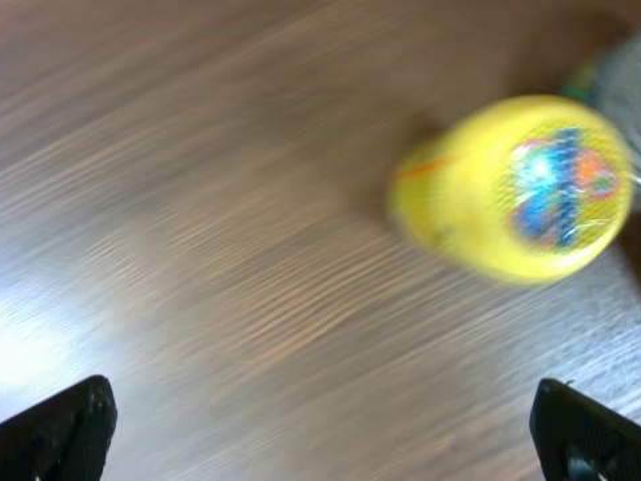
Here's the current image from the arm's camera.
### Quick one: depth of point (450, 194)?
The distance between the lens and point (450, 194) is 142 millimetres.

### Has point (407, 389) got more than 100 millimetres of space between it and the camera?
Yes.

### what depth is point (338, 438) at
The camera sees point (338, 438) at a depth of 230 millimetres.

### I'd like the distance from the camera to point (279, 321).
Judging by eye, point (279, 321) is 224 millimetres from the camera.

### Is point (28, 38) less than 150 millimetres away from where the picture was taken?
No.

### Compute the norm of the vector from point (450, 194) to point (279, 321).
The real-world distance between point (450, 194) and point (279, 321) is approximately 118 millimetres.

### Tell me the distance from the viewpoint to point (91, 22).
The distance from the camera to point (91, 22) is 208 millimetres.

